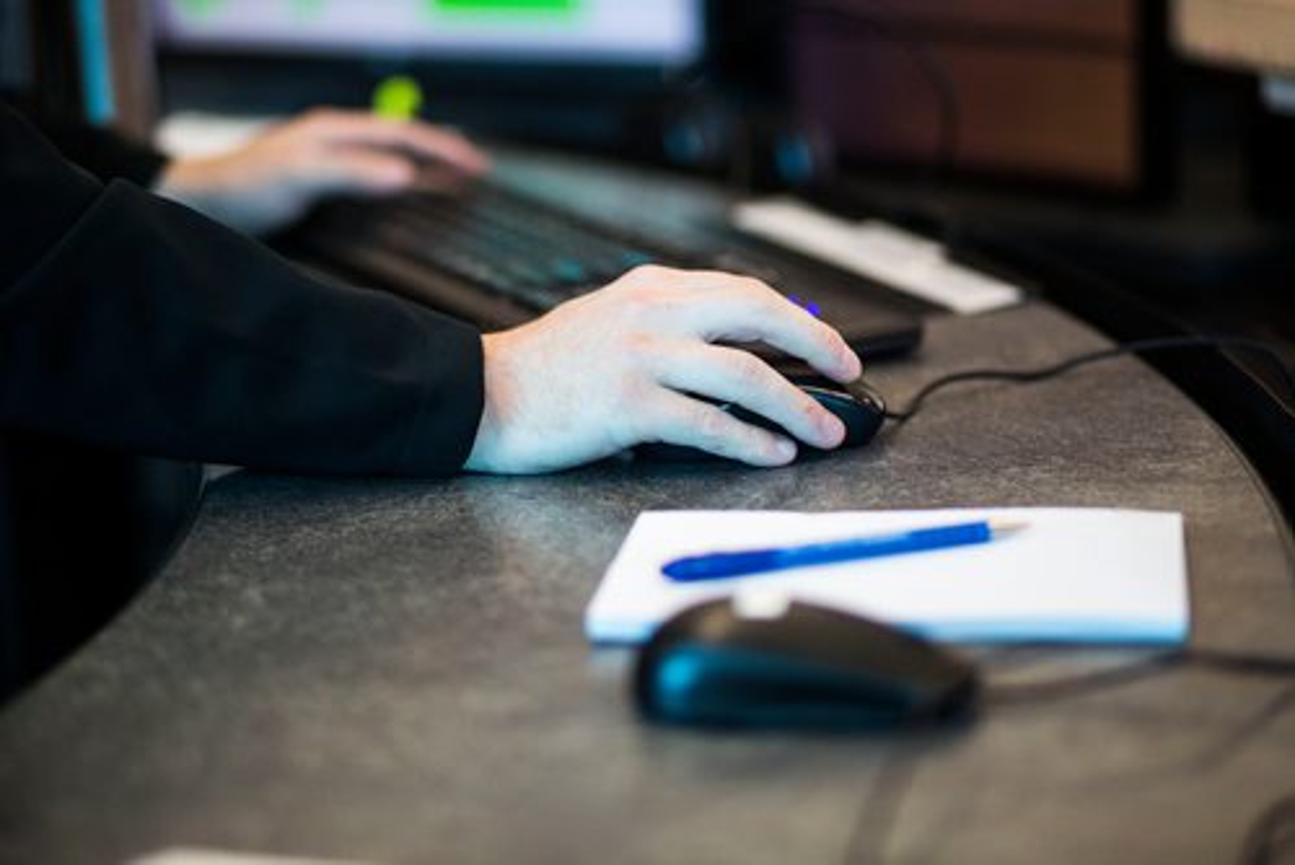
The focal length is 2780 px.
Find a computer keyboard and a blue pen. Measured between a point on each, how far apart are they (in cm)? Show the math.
Computer keyboard: pixel (552, 260), depth ≈ 141.4 cm
Blue pen: pixel (832, 550), depth ≈ 102.3 cm
Gap in the image plane ≈ 17.5 cm
Depth gap = 141.4 − 102.3 = 39.1 cm
Total distance = √(gap in the image plane² + depth gap²) = √(17.5² + 39.1²) = 42.8 cm
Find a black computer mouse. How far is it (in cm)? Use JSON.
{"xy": [796, 669], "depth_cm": 90.6}
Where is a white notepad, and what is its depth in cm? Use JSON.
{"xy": [928, 586], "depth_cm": 99.9}
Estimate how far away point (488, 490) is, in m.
1.147
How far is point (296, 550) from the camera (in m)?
1.088
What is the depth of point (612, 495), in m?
1.138
